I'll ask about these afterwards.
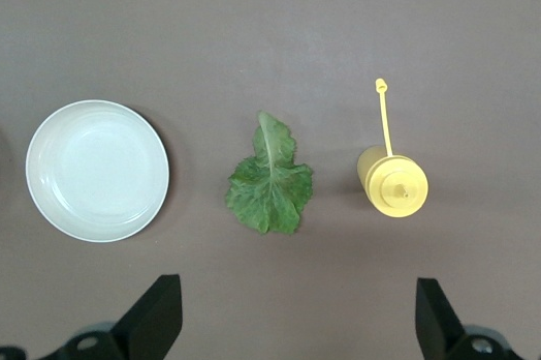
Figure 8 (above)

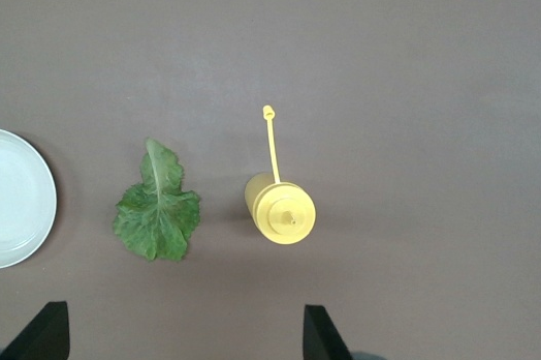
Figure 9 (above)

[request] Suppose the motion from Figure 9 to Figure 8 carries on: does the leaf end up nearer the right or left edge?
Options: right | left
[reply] right
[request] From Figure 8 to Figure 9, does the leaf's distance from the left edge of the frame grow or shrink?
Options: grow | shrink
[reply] shrink
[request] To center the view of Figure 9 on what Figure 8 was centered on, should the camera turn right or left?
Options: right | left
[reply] left
